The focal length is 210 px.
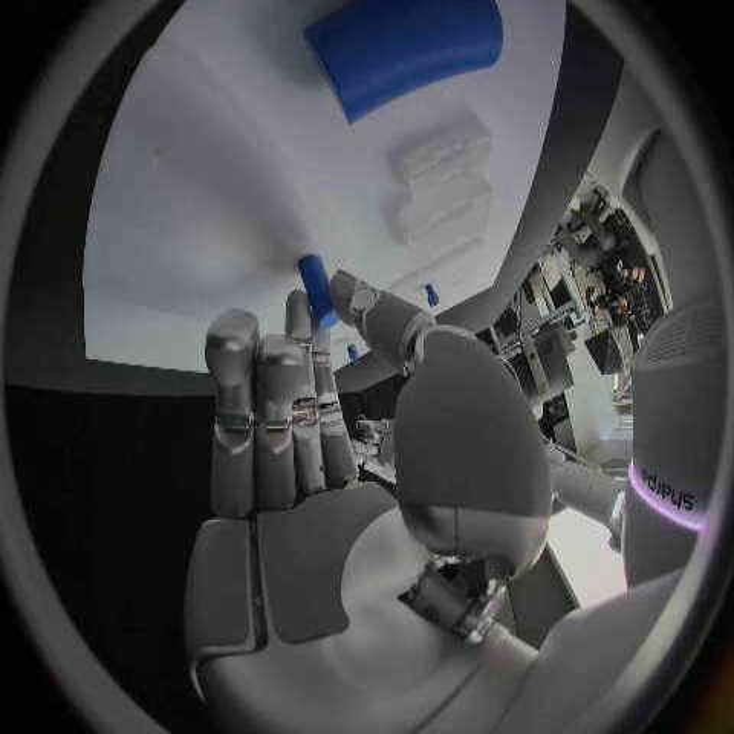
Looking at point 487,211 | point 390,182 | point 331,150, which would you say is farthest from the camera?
point 487,211

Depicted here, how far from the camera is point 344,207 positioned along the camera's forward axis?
112mm

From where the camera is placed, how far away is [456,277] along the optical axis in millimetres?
234

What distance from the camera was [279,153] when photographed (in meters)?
0.070

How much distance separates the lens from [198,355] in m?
0.179

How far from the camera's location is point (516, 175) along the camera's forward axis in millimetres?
111

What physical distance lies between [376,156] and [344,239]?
0.054 m

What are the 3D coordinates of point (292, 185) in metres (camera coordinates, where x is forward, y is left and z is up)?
(0.086, 0.035, 0.074)

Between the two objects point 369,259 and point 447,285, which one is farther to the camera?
point 447,285

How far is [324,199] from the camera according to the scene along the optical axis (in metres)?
0.102

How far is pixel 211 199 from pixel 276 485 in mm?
111

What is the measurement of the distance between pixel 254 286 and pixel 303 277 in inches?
1.66

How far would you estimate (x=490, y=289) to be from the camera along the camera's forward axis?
1.115ft

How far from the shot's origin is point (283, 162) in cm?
7.5

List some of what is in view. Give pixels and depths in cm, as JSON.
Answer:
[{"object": "blue peg", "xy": [317, 288], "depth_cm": 12.0}, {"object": "board", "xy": [199, 198], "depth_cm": 6.6}]

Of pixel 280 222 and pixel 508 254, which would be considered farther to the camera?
pixel 508 254

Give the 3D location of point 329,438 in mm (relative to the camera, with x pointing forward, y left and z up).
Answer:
(117, 19, -34)

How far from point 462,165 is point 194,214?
0.506 ft
